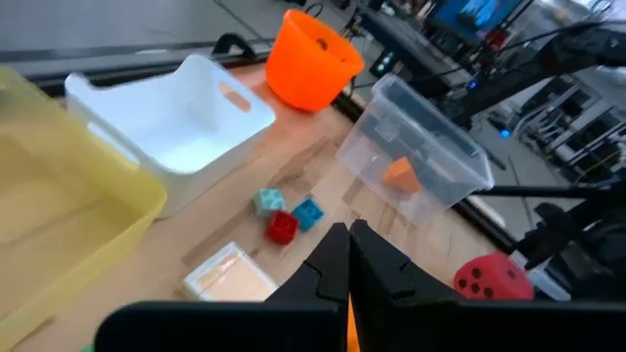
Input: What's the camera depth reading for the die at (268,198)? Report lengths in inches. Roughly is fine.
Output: About 15 inches
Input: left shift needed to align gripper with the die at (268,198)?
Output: Yes
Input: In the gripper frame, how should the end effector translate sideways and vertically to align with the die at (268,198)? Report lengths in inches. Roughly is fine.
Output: 3 inches to the left, 4 inches down
